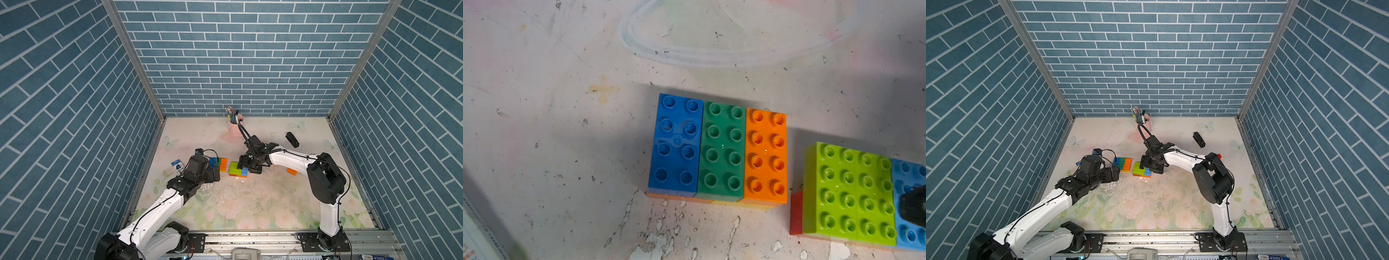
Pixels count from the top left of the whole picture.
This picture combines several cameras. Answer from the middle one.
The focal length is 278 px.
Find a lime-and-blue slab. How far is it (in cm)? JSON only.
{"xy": [851, 197], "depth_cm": 20.1}
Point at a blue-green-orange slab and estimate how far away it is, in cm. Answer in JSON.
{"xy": [719, 150], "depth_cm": 19.5}
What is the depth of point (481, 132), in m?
0.20
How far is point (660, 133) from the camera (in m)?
0.19
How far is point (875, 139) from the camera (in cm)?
27.1
